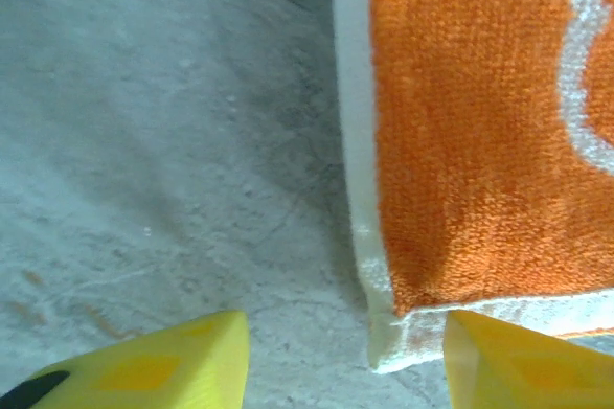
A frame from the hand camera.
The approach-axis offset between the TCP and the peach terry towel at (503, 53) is 1.5 cm.
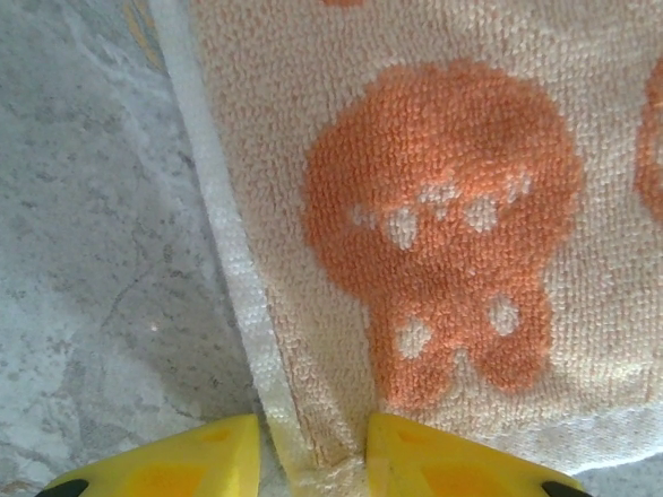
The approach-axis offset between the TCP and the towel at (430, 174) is 1.2 cm.
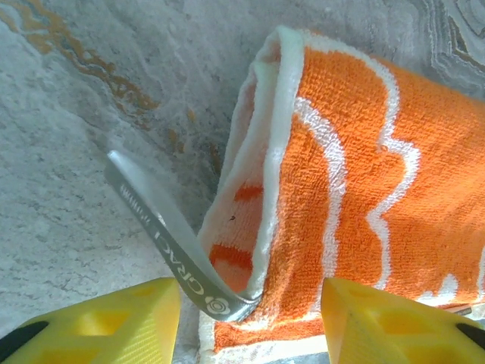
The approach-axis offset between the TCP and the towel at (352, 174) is 2.4 cm.
